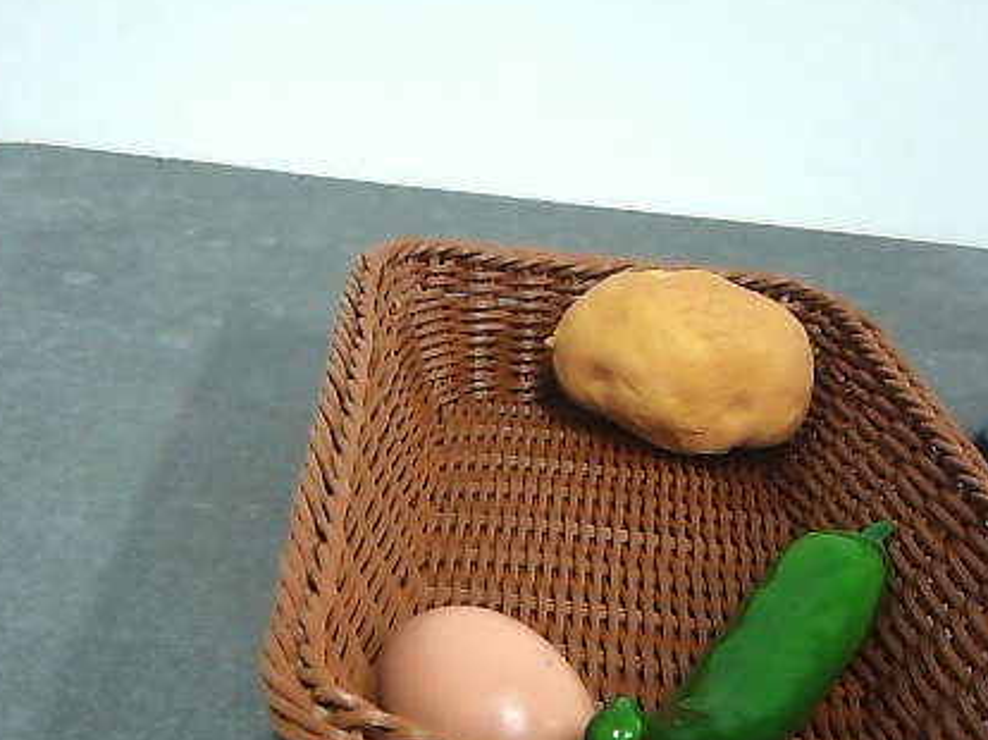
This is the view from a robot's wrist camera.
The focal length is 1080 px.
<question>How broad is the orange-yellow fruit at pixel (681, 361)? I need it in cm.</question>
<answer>Roughly 6.5 centimeters.</answer>
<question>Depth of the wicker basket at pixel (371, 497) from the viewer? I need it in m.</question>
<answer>The depth is 0.301 meters.</answer>
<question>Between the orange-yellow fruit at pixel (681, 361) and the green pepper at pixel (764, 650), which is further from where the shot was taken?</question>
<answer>The orange-yellow fruit is deeper.</answer>
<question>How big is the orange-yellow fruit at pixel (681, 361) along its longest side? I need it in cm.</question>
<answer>9.1 centimeters end to end.</answer>
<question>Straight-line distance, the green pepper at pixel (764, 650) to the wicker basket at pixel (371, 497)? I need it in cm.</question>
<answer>Straight line: 11.0 centimeters.</answer>
